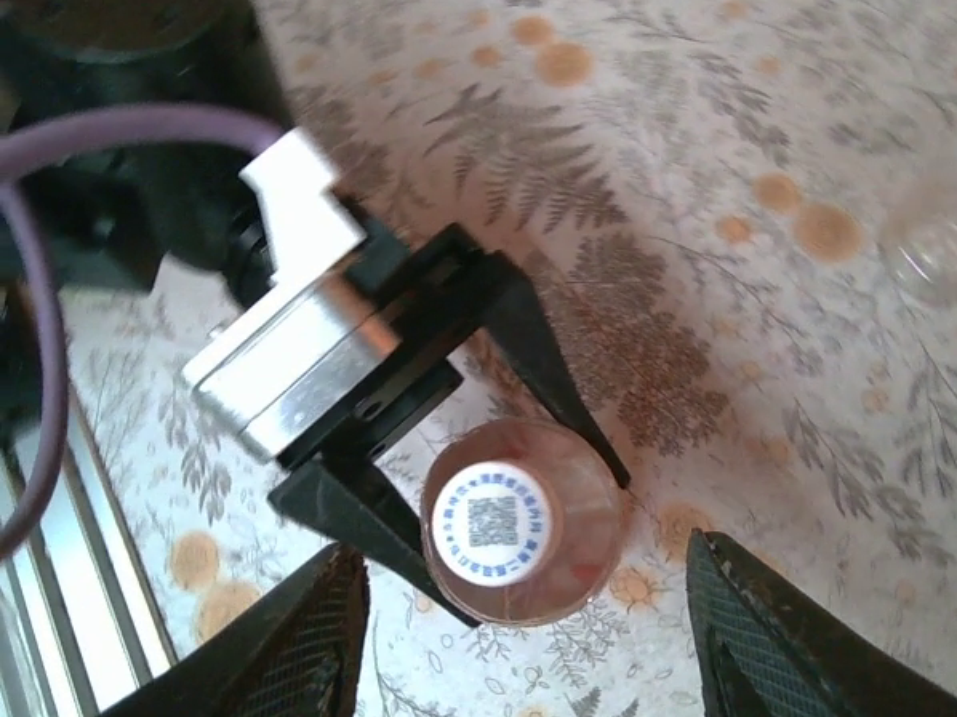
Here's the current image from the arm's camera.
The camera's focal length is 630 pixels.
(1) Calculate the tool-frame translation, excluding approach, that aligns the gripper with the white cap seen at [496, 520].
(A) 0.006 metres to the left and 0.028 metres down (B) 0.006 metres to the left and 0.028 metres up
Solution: A
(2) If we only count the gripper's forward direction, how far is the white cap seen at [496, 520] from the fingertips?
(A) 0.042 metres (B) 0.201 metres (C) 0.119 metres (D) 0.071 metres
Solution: A
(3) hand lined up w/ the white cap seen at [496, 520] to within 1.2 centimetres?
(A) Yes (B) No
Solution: B
